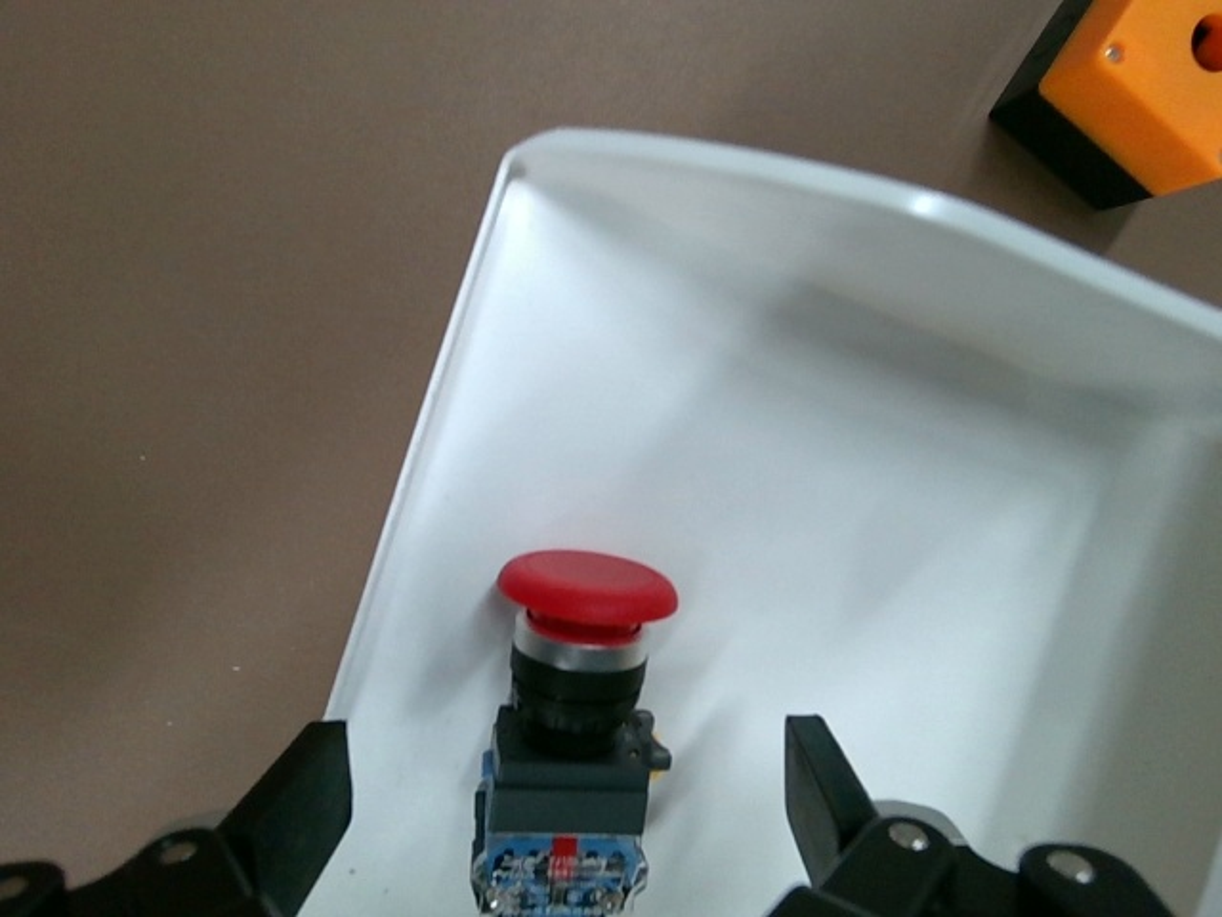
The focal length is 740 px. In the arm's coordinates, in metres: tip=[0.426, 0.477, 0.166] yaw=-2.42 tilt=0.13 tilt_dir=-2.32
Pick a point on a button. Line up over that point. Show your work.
Button: at (571, 728)
Where the gripper would land: (566, 730)
Gap right in the picture ≈ 0.000 m
Gap up in the picture ≈ 0.008 m
Picture right, in the arm's axes = (cos(yaw), sin(yaw)) = (cos(-2.42), sin(-2.42)) = (-0.751, -0.661)
Picture up, in the arm's axes = (-sin(yaw), cos(yaw)) = (0.661, -0.751)
Move = gap right · picture right + gap up · picture up = 0.000 · (-0.751, -0.661) + 0.008 · (0.661, -0.751) = (0.005, -0.006) m
Target = tip + move = (0.426, 0.477) + (0.005, -0.006) = (0.431, 0.471) m
Length of the move = √(0.005² + (-0.006)²) = 0.008 m
Lined up before the move (within 0.02 m)? 0.008 < 0.02, so yes
